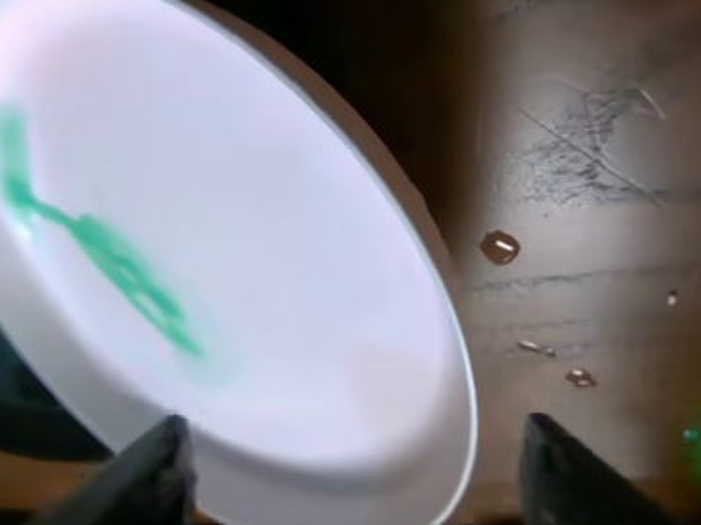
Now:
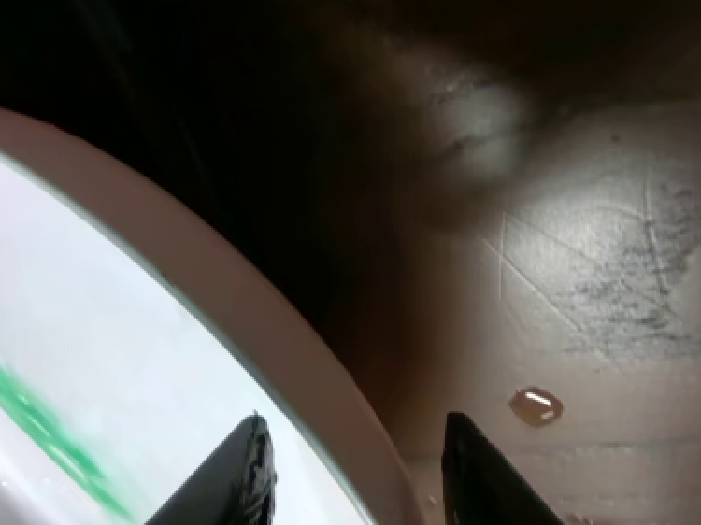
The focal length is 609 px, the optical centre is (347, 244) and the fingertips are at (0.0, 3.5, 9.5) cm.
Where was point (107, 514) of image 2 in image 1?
[178, 353]
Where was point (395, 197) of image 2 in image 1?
[405, 71]
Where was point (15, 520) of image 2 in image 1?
[88, 366]
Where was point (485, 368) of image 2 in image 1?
[464, 216]
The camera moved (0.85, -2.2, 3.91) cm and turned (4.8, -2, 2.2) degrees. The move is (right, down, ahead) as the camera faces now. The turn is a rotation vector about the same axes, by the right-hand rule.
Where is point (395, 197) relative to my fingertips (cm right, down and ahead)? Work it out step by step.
Same point in image 1: (405, 71)
Lens distortion: small
With the camera's turn undone = (405, 71) rotated by (-4.8, 2, -2.2) degrees = (420, 122)
Shift in y = 122 - 197 = -75 px
Pixels from centre = 122 - 244 = -122 px
Depth = (focal length × move down - pixels from centre × move ahead) / shift = (609 × (-2.2) - (-122) × 3.91) / (-75) = (-1339.8 - (-477.02)) / (-75) = -862.78 / (-75) = 11.5 cm
Right of the camera = (x - centre x) × depth / focal length = (395 - 347) × 11.5 / 609 = 0.9 cm
Down from the camera = (y - centre y) × depth / focal length = (197 - 244) × 11.5 / 609 = -0.9 cm
Offset = (right, down, depth) - fingertips = (0.9, -0.9, 11.5) - (0.0, 3.5, 9.5) = (0.9, -4.4, 2.0) cm
Between the fingers? no
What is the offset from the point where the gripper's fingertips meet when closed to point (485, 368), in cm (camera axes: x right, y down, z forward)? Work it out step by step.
Same point in image 1: (464, 216)
Lens distortion: small
With the camera's turn undone = (464, 216) rotated by (-4.8, 2, -2.2) degrees = (486, 262)
Shift in y = 262 - 368 = -106 px
Pixels from centre = 262 - 244 = 18 px
Depth = (focal length × move down - pixels from centre × move ahead) / shift = (609 × (-2.2) - 18 × 3.91) / (-106) = (-1339.8 - 70.38) / (-106) = -1410.18 / (-106) = 13.3 cm
Right of the camera = (x - centre x) × depth / focal length = (485 - 347) × 13.3 / 609 = 3.0 cm
Down from the camera = (y - centre y) × depth / focal length = (368 - 244) × 13.3 / 609 = 2.7 cm
Offset = (right, down, depth) - fingertips = (3.0, 2.7, 13.3) - (0.0, 3.5, 9.5) = (3.0, -0.8, 3.8) cm
Between the fingers? no
